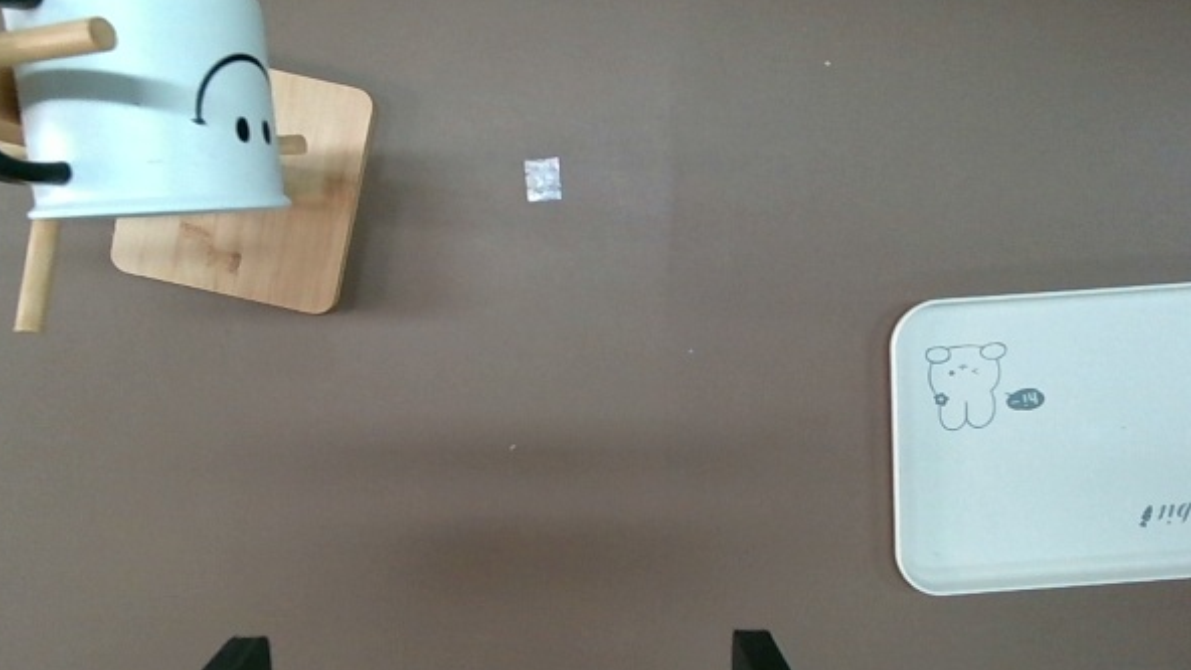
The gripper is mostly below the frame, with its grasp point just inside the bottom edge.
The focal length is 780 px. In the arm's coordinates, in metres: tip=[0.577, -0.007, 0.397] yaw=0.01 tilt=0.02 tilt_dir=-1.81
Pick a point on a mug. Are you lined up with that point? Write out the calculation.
Mug: pixel (157, 125)
Going straight down, the gripper lands at: (544, 384)
Gap right in the picture ≈ -0.126 m
Gap up in the picture ≈ 0.132 m
Picture right, in the arm's axes = (cos(yaw), sin(yaw)) = (cos(0.01), sin(0.01)) = (1.000, 0.010)
Picture up, in the arm's axes = (-sin(yaw), cos(yaw)) = (-0.010, 1.000)
Move = gap right · picture right + gap up · picture up = -0.126 · (1.000, 0.010) + 0.132 · (-0.010, 1.000) = (-0.127, 0.131) m
Target = tip + move = (0.577, -0.007) + (-0.127, 0.131) = (0.450, 0.124) m
Length of the move = √((-0.127)² + 0.131²) = 0.182 m
Lined up (within 0.02 m)? 0.182 ≥ 0.02, so no
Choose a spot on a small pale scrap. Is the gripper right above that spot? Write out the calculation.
Small pale scrap: pixel (542, 172)
Going straight down, the gripper lands at: (544, 384)
Gap right in the picture ≈ 0.002 m
Gap up in the picture ≈ 0.151 m
Picture right, in the arm's axes = (cos(yaw), sin(yaw)) = (cos(0.01), sin(0.01)) = (1.000, 0.010)
Picture up, in the arm's axes = (-sin(yaw), cos(yaw)) = (-0.010, 1.000)
Move = gap right · picture right + gap up · picture up = 0.002 · (1.000, 0.010) + 0.151 · (-0.010, 1.000) = (0.000, 0.151) m
Target = tip + move = (0.577, -0.007) + (0.000, 0.151) = (0.577, 0.144) m
Length of the move = √(0.000² + 0.151²) = 0.151 m
Lined up (within 0.02 m)? 0.151 ≥ 0.02, so no
